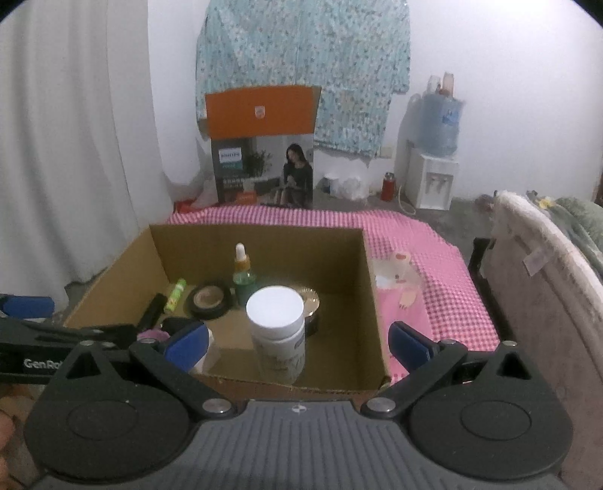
Query: From where this photo was taken, how far away is the point at <250, 71>? No need to be exact.
Result: 5 feet
Query: In the actual world, the point at <83, 209> is how far from the point at <495, 105>? No need to be exact.
Result: 8 feet
Query: Please tell me the depth of the point at <308, 368> as seen from the camera. No need to be exact.
Result: 1 foot
Query: So how far away from us is the point at <495, 105> in this picture? No need to be exact.
Result: 5 feet
Query: Compute the depth of the point at <406, 48> in camera coordinates. No need to be exact.
Result: 4 feet
Query: What distance separates the point at <481, 68> from the camera? No need to be exact.
Result: 4 feet
Query: Looking at this photo, what's the depth of the point at <83, 209>? No need to be exact.
Result: 3 feet
